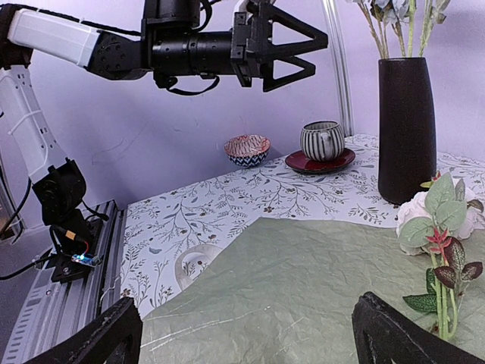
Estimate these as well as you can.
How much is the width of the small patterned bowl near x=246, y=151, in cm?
approx. 10.9 cm
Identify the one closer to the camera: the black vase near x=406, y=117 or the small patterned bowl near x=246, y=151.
the black vase
